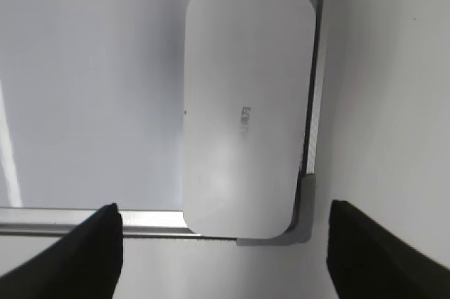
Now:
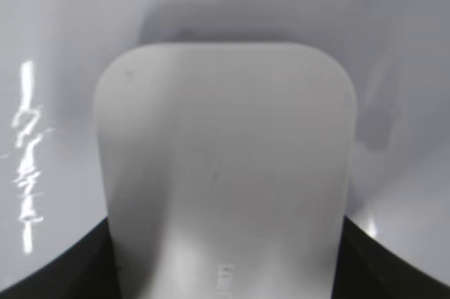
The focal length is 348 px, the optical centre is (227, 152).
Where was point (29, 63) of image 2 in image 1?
out of view
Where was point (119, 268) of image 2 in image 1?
on the gripper
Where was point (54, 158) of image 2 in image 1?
out of view
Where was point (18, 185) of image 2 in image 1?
out of view
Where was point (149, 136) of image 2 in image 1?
out of view
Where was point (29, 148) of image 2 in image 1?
out of view
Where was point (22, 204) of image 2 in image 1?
out of view
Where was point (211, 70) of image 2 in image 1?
out of view
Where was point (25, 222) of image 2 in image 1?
out of view
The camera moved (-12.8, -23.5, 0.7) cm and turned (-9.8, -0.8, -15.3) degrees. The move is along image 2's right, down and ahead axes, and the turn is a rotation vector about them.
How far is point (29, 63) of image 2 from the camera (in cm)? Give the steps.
In image 1: out of view, so can't triangulate
Depth: about 12.6 cm
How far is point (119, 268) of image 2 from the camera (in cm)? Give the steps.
In image 1: it moves with the camera, so can't triangulate
Depth: about 9.7 cm
